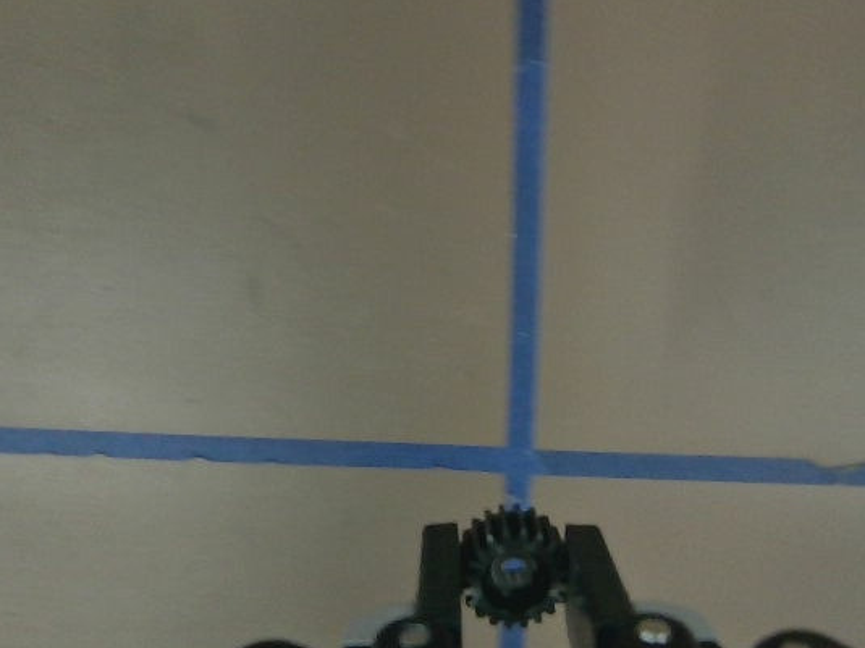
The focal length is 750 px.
Planning a pinch grasp on the gear: how wide is it? Answer: about 19 mm
Estimate the camera's range to the gear. Answer: about 144 mm
